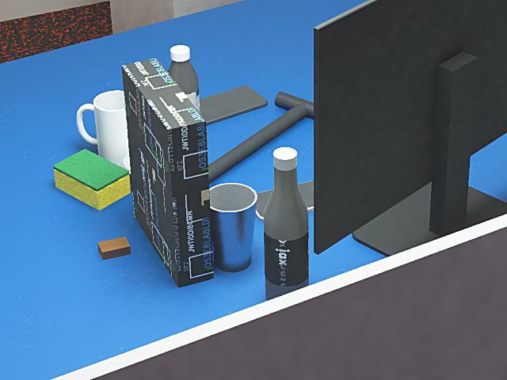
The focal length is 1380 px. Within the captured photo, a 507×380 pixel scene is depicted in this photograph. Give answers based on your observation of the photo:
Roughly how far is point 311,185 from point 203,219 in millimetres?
292

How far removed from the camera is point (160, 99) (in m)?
1.849

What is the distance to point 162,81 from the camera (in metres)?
1.892

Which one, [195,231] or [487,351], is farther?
[195,231]

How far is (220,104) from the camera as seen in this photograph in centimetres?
233.9

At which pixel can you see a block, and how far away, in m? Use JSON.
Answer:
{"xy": [114, 248], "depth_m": 1.983}

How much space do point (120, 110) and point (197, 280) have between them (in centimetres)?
34.7

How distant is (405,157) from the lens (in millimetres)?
1891

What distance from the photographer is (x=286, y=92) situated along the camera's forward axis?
2.388m

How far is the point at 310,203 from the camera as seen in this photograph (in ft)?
6.817

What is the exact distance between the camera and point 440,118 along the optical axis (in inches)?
74.75

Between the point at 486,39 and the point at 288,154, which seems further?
the point at 486,39

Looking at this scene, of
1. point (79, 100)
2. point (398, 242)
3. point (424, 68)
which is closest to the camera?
point (424, 68)

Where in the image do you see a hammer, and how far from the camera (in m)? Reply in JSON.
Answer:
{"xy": [264, 134], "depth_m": 2.223}

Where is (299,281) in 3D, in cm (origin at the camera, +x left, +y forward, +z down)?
(-6.1, 185.4, 12.3)

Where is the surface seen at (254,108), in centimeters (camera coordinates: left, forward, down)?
(-0.2, 233.4, -13.7)

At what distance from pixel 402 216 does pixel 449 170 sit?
0.135 meters

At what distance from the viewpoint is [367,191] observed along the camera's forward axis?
185.3 centimetres

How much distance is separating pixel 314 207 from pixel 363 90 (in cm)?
16.4
